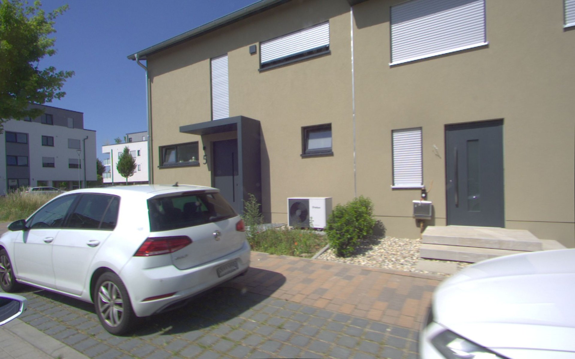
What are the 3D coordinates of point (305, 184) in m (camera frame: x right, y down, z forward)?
(0.48, -0.01, 8.33)

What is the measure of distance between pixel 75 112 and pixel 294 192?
49.4 meters

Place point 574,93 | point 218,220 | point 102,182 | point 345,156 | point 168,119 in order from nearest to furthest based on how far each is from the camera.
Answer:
point 218,220 < point 574,93 < point 345,156 < point 168,119 < point 102,182

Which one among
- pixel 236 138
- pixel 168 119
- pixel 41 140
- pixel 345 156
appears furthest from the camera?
pixel 41 140

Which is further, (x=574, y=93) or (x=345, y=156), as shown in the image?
(x=345, y=156)

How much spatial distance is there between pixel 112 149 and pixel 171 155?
61.0 m

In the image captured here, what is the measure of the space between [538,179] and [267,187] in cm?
640

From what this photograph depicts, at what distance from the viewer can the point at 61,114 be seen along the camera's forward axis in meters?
42.6

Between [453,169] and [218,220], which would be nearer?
[218,220]

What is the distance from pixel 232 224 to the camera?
3.63 m

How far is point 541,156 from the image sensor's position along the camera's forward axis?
5.70m

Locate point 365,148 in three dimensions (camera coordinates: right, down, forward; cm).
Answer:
(197, -88, 743)

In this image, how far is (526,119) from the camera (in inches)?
229

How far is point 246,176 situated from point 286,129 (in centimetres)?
176

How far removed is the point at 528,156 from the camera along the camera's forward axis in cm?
581

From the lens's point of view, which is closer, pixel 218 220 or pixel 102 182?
pixel 218 220

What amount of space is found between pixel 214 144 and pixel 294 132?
3.30 m

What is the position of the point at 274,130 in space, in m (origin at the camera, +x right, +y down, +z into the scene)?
(-0.41, -1.58, 8.82)

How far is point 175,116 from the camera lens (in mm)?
11118

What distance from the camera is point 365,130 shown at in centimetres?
744

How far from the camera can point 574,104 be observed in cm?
546

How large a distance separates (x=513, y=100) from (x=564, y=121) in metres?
0.91

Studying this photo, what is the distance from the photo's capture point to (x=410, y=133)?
6950 mm
